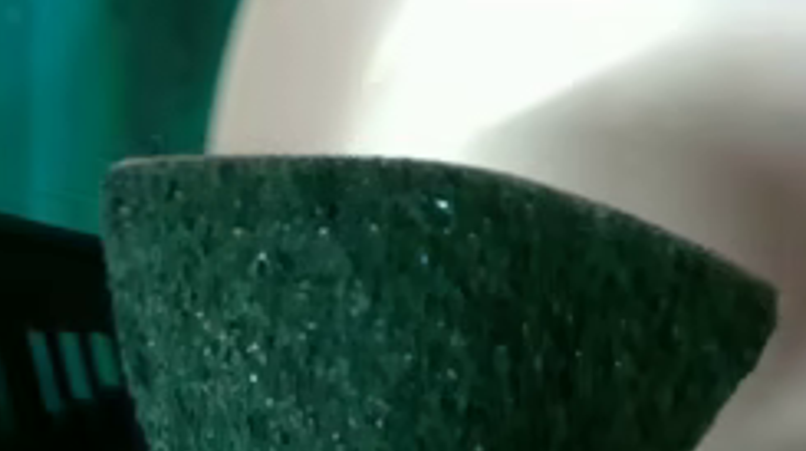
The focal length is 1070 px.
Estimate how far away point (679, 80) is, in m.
0.117
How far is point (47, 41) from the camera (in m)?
0.264
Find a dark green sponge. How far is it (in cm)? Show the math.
Position in the image: (439, 357)
Edges: (152, 437), (699, 437)
Size in the image = 699 - 152 = 547 px
Actual size ≈ 4.4 cm
Depth = focal length * actual size / size in the image = 1070 * 4.4 / 547 = 8.6 cm
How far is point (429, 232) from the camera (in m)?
0.080
